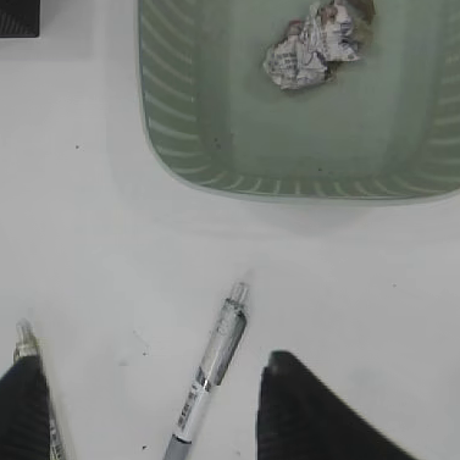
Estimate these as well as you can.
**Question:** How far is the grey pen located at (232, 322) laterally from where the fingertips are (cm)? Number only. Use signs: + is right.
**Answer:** 4.9

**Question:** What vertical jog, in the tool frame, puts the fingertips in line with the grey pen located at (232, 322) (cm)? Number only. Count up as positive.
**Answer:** -10.4

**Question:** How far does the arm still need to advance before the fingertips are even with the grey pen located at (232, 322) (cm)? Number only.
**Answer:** 18.5

